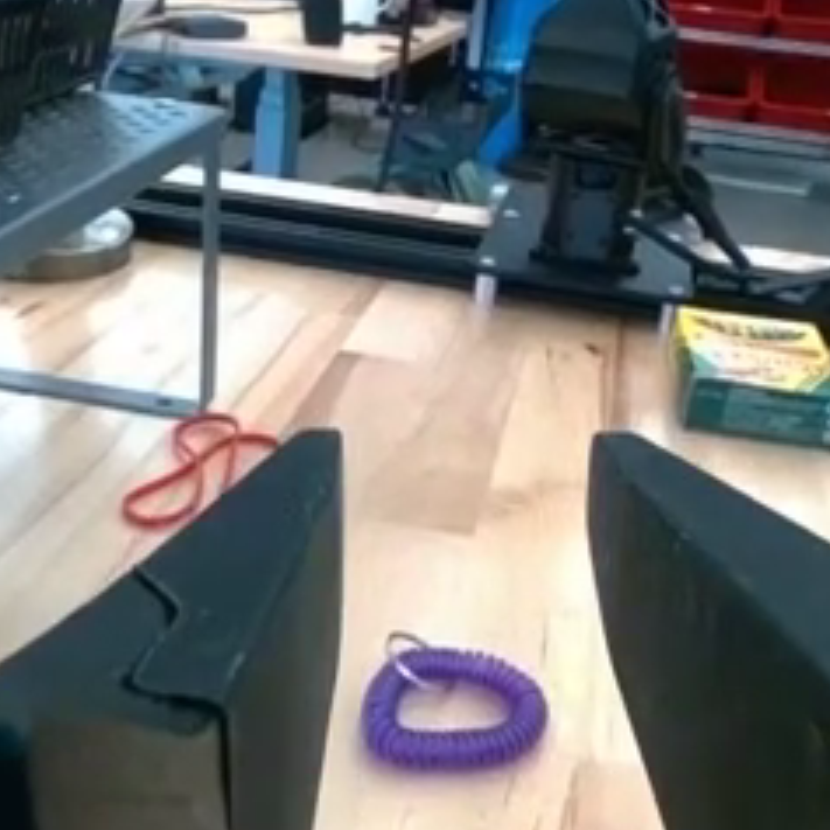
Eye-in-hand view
Q1. How wide do my fingers need to spread to hold the purple coil, in centimeters? Digits only.
A1. 5.3

Q2. What's the depth to the purple coil, in centimeters? Digits only.
A2. 32.1

